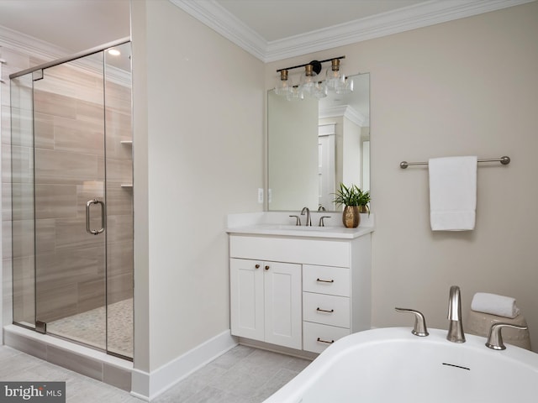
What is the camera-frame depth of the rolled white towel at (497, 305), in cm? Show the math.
Edges: (471, 300), (519, 309)
Real span across the view ≈ 27.2 cm
Span in pixels = √((519 - 471)² + (309 - 300)²) = 49 px
Focal length ≈ 350 px
Distance from the camera = focal length × real span / span in pixels = 350 × 27.2 / 49 = 194.3 cm
